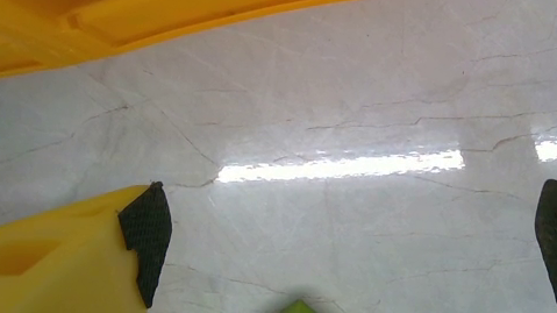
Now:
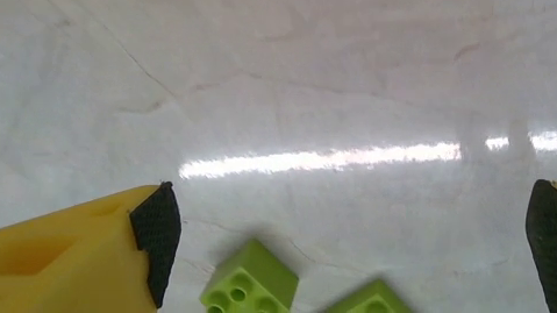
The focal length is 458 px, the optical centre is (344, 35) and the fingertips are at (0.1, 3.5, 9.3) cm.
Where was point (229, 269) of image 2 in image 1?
out of view
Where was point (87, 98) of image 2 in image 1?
[142, 174]
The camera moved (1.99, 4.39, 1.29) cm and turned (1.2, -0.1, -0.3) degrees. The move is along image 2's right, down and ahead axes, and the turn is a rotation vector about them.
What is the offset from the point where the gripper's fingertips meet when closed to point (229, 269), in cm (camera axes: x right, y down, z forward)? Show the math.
Same point in image 1: out of view, so can't triangulate
Estimated depth ≈ 21.0 cm
Right of the camera = (x - centre x) * depth / focal length = (229 - 344) * 21.0 / 458 = -5.3 cm
Down from the camera = (y - centre y) * depth / focal length = (269 - 35) * 21.0 / 458 = 10.7 cm
Offset = (right, down, depth) - fingertips = (-5.3, 10.7, 21.0) - (0.1, 3.5, 9.3) = (-5.4, 7.2, 11.7) cm
Between the fingers? no
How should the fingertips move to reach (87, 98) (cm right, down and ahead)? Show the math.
Same point in image 1: (142, 174)
Lens distortion: small
Without the rotation = (142, 174) rotated by (-1.2, 0.1, 0.3) degrees = (141, 183)
Disparity in y = 183 - 98 = 85 px
Pixels from centre = 183 - 35 = 148 px
Depth = (focal length * move down - pixels from centre * move ahead) / disparity = (458 * 4.39 - 148 * 1.29) / 85 = (2010.62 - 190.92) / 85 = 1819.7 / 85 = 21.4 cm
Right of the camera = (x - centre x) * depth / focal length = (87 - 344) * 21.4 / 458 = -12.0 cm
Down from the camera = (y - centre y) * depth / focal length = (98 - 35) * 21.4 / 458 = 2.9 cm
Offset = (right, down, depth) - fingertips = (-12.0, 2.9, 21.4) - (0.1, 3.5, 9.3) = (-12.1, -0.6, 12.1) cm
Between the fingers? no
